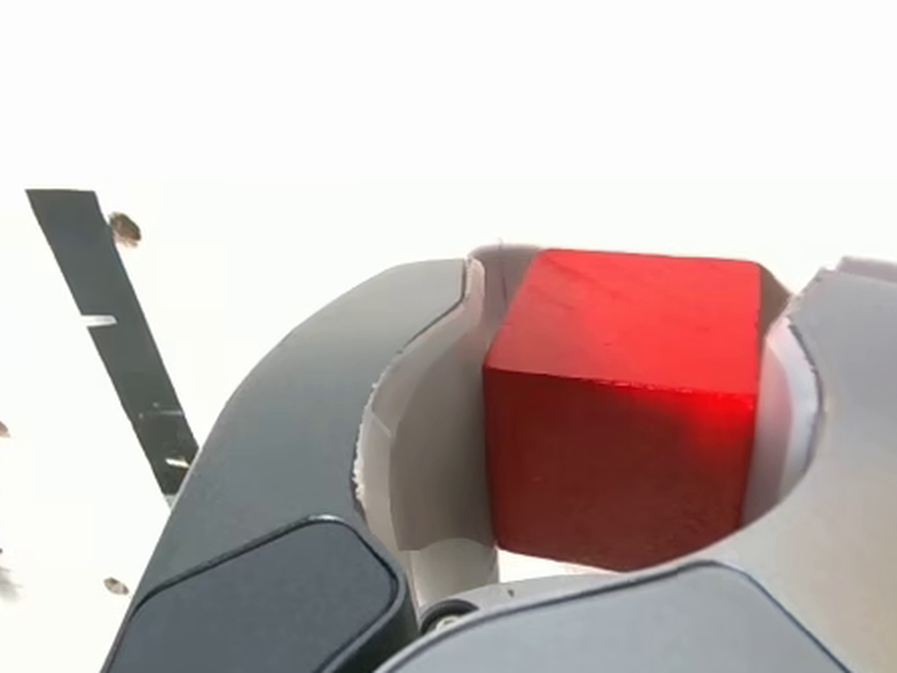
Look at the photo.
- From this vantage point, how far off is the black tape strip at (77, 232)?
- roughly 7.2 inches
